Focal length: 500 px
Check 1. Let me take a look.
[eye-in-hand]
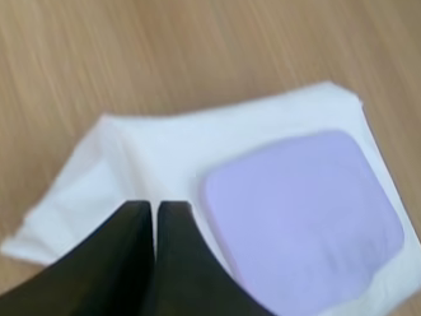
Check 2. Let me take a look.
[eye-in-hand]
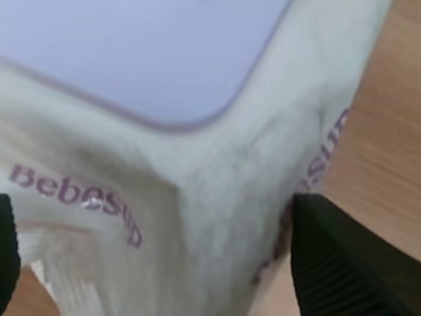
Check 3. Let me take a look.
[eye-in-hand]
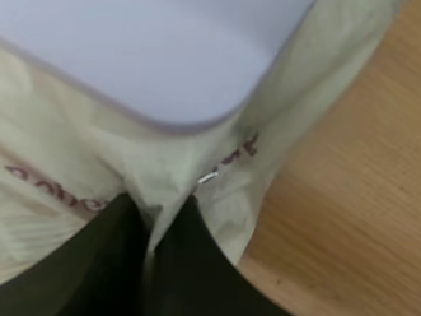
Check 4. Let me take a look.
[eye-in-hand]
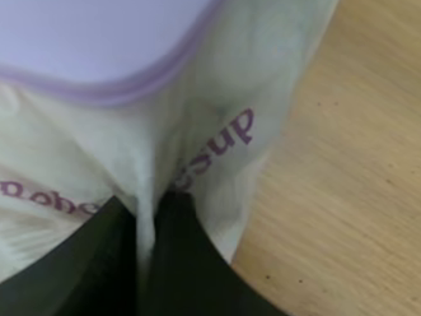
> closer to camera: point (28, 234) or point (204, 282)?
point (204, 282)
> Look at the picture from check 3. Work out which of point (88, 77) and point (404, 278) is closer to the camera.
point (88, 77)
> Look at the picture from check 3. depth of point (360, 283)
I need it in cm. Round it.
17 cm
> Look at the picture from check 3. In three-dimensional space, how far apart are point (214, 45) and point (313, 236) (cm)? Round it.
10 cm
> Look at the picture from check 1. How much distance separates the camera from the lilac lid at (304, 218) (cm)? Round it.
21 cm
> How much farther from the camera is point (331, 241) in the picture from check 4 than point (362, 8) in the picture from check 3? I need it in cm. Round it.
4 cm
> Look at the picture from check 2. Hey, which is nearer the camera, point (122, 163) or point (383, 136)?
point (122, 163)
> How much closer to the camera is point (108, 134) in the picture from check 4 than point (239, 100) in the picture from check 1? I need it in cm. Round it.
23 cm
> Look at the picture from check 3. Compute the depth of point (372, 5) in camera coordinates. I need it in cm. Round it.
14 cm
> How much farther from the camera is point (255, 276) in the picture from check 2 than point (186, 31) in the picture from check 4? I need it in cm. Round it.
3 cm
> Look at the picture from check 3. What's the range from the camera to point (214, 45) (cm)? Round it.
10 cm
